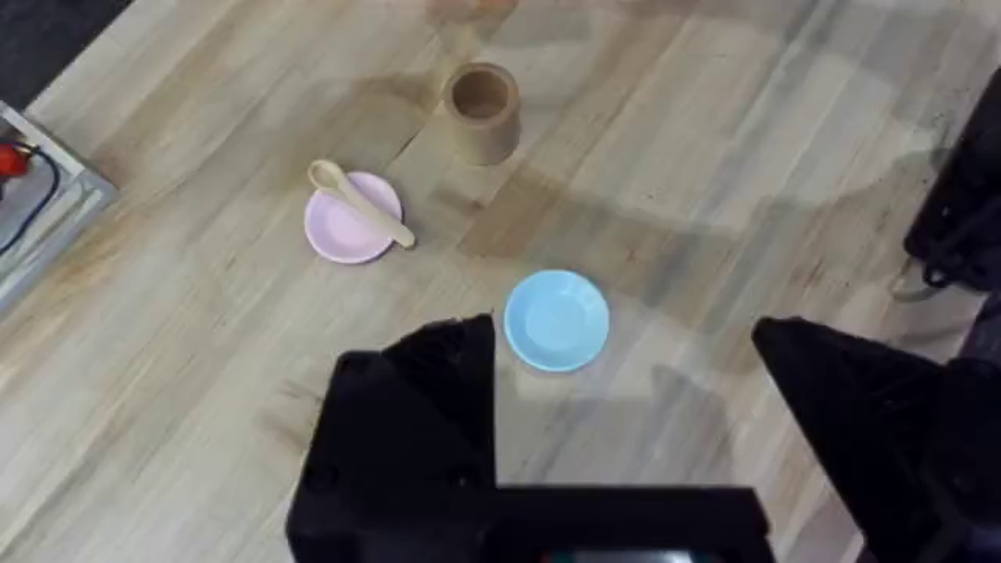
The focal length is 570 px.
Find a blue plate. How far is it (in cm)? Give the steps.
Pixel: (557, 307)
Edges: (505, 321), (609, 321)
Apparent span = 609 − 505 = 104 px
Real span ≈ 7.8 cm
Distance = focal length × real span ÷ apparent span = 570 × 7.8 ÷ 104 = 42.8 cm
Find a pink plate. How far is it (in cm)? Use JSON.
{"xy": [349, 241], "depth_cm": 46.3}
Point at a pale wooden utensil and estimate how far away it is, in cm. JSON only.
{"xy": [329, 177], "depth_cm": 46.7}
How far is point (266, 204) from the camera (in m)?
0.480
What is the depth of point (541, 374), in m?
0.431
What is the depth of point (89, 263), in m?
0.472
